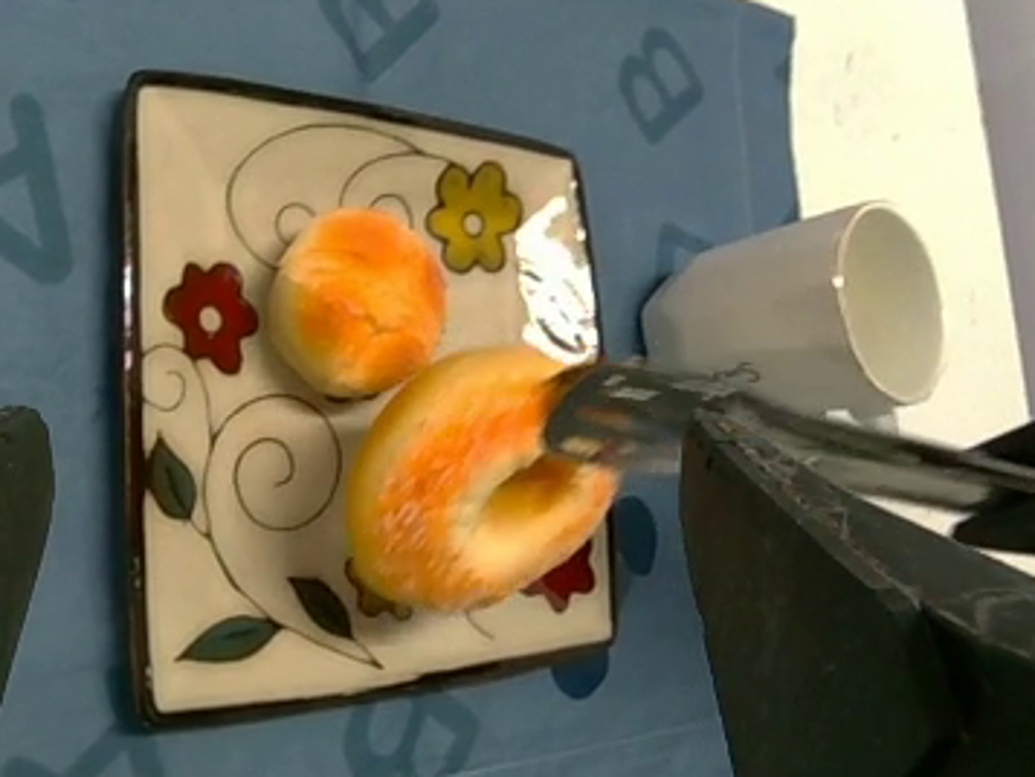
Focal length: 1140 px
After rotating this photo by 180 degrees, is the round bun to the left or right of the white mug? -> right
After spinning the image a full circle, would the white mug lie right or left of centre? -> right
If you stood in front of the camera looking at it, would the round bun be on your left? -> no
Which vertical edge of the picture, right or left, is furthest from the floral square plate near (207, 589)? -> right
